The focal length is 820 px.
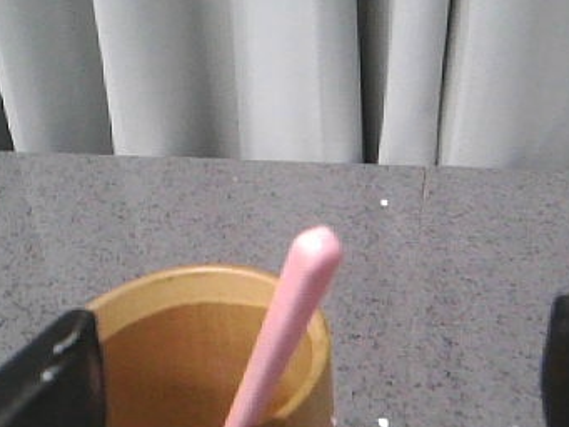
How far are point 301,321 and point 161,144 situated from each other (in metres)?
0.477

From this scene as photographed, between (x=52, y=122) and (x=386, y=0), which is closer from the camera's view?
(x=386, y=0)

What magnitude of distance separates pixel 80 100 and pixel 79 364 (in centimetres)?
56.1

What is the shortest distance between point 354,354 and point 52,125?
1.098 ft

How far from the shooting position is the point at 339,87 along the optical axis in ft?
1.831

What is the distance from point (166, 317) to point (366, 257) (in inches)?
9.10

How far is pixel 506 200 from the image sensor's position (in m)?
0.528

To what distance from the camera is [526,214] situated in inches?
20.24

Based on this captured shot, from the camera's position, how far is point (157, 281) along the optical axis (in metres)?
0.269

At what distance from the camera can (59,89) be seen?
62.6 centimetres

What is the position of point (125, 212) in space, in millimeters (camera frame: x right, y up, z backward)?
(-104, 1, -549)

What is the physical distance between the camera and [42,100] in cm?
62.6

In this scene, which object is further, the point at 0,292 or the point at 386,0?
the point at 386,0

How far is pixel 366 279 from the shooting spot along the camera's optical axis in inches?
18.56

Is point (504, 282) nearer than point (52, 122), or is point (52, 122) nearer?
point (504, 282)

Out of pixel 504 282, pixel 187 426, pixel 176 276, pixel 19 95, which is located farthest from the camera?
pixel 19 95

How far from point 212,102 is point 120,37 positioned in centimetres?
8.9

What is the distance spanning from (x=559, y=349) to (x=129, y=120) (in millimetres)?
532

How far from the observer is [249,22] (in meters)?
0.562

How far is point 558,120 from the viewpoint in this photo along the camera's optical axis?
22.24 inches

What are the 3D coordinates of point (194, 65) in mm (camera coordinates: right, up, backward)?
(-67, 109, -605)

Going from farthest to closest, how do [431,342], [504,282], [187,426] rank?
[504,282] → [431,342] → [187,426]

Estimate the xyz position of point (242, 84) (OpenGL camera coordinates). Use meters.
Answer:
(-0.031, 0.095, -0.600)
